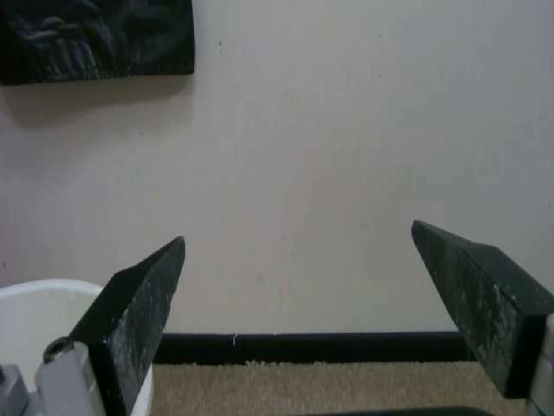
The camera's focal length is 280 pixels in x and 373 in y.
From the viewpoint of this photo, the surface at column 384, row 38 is 43.3 centimeters away.
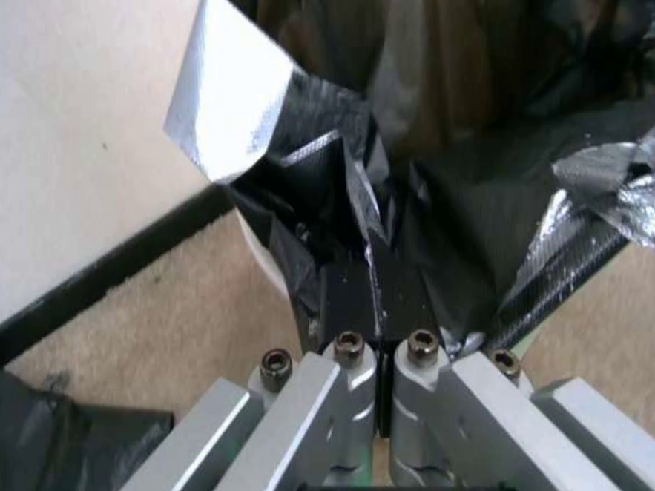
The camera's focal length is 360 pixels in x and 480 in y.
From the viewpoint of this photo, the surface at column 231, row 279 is 53.9 centimeters away.
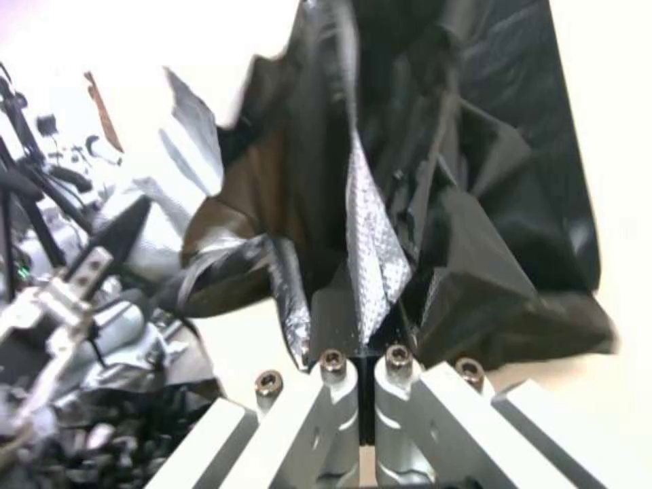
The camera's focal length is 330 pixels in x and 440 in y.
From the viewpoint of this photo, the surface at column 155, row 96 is 59.0 centimeters away.
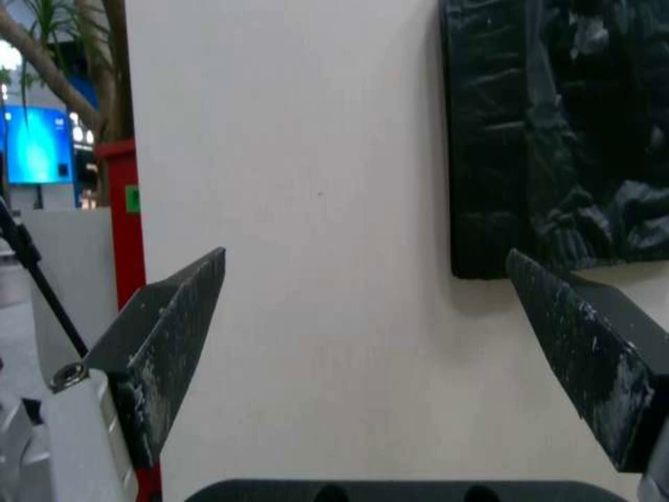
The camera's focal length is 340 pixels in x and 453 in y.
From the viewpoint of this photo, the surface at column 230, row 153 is 49.2 centimeters away.
